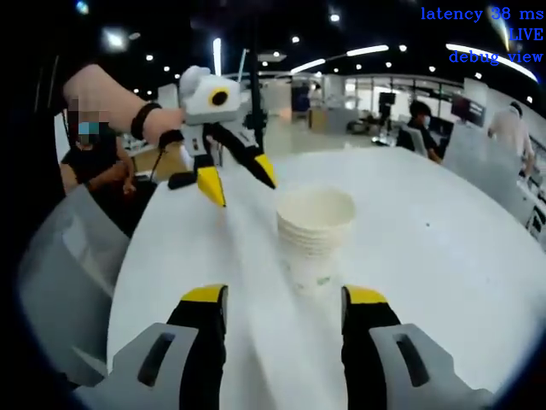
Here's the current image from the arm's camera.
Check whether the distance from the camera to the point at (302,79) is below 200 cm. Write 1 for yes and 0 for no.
0
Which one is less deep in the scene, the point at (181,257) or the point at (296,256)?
the point at (296,256)
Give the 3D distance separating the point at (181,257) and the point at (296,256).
approx. 20.0 cm
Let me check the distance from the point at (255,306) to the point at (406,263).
approx. 22.5 cm
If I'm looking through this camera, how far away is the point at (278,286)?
approx. 21.1 cm
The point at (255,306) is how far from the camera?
approx. 18.8 cm
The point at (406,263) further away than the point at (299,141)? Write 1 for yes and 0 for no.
0
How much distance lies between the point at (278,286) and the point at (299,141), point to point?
approx. 443.3 cm
